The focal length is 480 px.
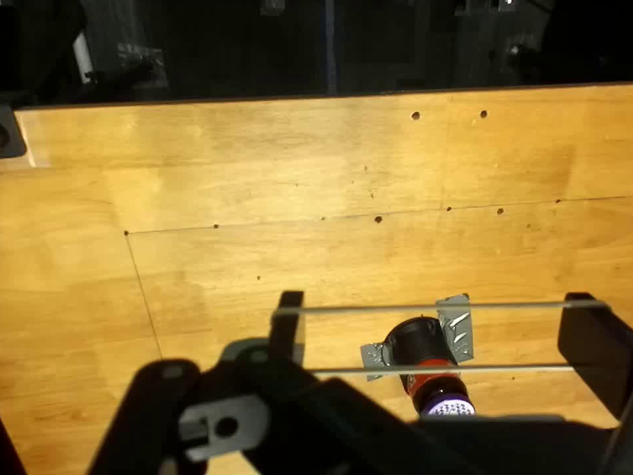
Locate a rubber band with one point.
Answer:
(367,309)

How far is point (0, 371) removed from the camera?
67.6 cm

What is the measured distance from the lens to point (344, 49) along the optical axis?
526 millimetres

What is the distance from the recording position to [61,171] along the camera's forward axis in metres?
0.553

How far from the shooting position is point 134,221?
0.587m

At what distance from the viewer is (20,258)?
0.598 metres

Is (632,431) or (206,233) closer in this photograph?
(632,431)

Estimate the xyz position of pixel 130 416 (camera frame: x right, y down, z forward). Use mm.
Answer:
(-36, 35, 95)

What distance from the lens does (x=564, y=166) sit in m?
0.596

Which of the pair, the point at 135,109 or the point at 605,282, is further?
the point at 605,282

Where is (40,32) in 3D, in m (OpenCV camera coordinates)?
(-0.276, -0.206, 0.503)

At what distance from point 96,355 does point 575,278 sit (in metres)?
0.680

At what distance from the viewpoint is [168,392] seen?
0.102m

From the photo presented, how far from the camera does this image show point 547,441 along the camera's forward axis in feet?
0.289

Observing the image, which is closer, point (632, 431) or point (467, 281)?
point (632, 431)

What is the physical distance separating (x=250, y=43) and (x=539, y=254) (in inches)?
18.23

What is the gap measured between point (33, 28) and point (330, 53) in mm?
298

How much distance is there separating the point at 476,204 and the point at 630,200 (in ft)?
0.706
